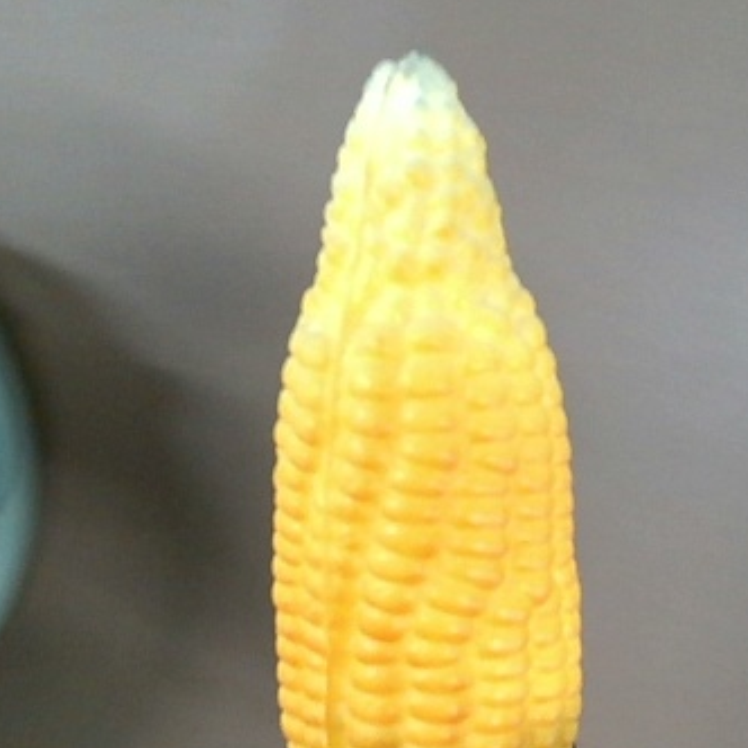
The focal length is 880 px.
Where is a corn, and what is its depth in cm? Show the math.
Pixel: (426, 577)
Opposite edges: (275, 530), (570, 519)
Apparent size = √((570 - 275)² + (530 - 519)²) = 295 px
Real size ≈ 4.1 cm
Depth = focal length · real size / apparent size = 880 · 4.1 / 295 = 12.2 cm
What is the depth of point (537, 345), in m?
0.117
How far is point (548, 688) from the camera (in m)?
0.121
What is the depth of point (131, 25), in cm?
31.4
